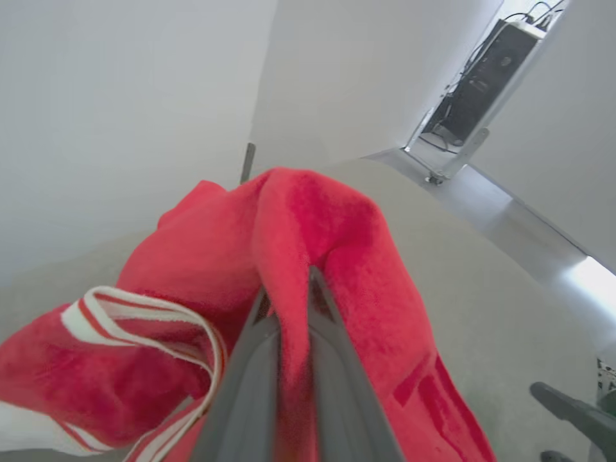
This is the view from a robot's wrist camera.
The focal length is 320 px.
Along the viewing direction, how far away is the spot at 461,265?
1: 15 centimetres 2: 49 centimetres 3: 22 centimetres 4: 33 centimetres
2
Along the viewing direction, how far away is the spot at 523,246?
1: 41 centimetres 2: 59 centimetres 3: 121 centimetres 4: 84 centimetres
3
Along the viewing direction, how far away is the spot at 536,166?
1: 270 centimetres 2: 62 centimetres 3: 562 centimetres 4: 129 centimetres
4
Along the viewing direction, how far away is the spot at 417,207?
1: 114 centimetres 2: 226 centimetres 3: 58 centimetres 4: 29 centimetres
3
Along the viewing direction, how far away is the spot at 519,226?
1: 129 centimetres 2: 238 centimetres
1
